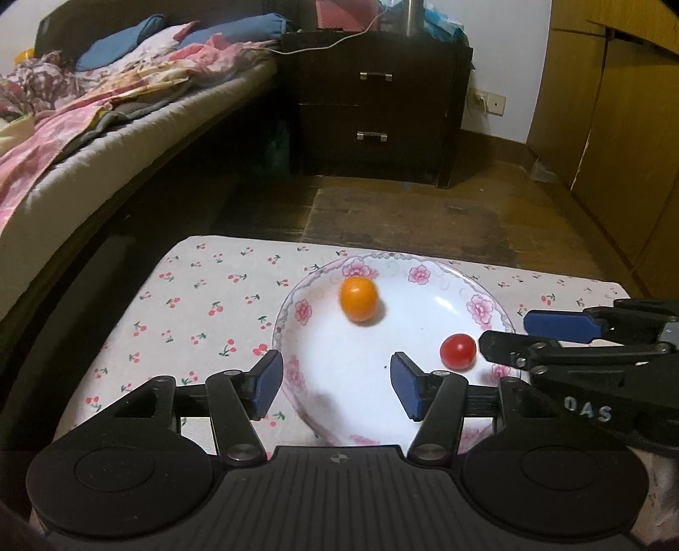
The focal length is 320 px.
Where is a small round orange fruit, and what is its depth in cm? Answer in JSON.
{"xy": [359, 298], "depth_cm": 23.8}
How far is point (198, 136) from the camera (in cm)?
44.3
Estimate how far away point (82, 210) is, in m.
0.227
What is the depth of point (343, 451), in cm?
6.2
